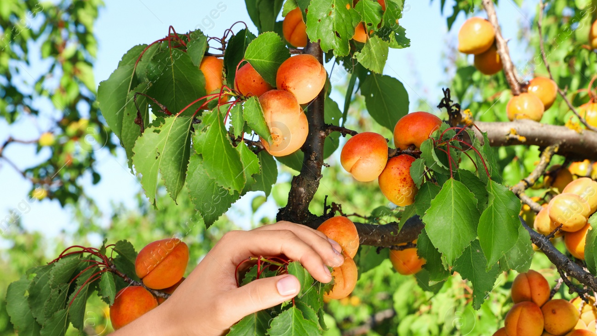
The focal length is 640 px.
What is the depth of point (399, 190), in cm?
51.0
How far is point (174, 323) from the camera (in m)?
0.47
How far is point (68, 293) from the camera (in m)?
0.62
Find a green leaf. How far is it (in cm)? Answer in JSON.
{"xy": [452, 220], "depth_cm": 45.5}
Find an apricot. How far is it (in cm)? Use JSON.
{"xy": [283, 123], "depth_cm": 47.1}
